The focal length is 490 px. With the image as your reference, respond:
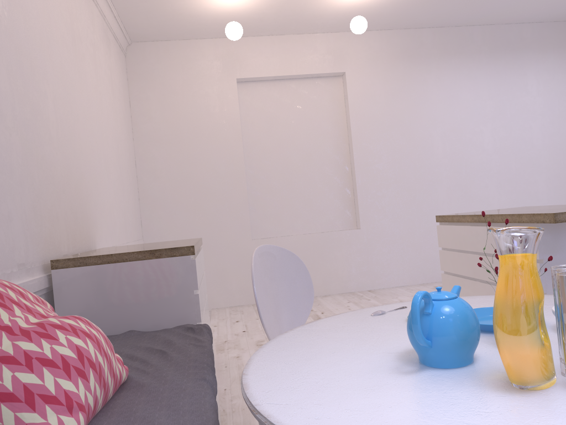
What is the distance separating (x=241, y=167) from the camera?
211 inches

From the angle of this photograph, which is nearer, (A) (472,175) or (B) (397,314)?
(B) (397,314)

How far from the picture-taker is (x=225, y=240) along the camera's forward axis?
17.5 ft

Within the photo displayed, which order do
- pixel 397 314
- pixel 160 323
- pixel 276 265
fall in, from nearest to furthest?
pixel 397 314 → pixel 276 265 → pixel 160 323

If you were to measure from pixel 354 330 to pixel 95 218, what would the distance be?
251 centimetres

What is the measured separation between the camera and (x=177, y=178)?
5.28 meters

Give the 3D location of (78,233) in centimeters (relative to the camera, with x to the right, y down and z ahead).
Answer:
(-120, 12, 288)

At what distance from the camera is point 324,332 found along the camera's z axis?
4.23ft

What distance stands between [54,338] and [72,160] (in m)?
2.00

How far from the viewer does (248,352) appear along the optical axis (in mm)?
3475

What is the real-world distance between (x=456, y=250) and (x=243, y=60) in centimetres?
337

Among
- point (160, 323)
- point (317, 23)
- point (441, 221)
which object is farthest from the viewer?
point (317, 23)

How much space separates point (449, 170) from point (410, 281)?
1361mm

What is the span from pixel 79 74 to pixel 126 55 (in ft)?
6.98

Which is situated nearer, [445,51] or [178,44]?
[178,44]

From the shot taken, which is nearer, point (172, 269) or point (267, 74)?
point (172, 269)

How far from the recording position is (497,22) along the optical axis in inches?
225

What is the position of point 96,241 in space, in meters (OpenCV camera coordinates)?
(-1.25, 0.19, 3.28)

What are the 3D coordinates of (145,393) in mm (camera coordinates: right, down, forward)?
(-390, 513, 1392)

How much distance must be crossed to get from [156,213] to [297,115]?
1.92 m

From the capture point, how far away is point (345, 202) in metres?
5.65

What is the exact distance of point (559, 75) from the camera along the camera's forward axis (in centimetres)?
587

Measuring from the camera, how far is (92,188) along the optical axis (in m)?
3.31
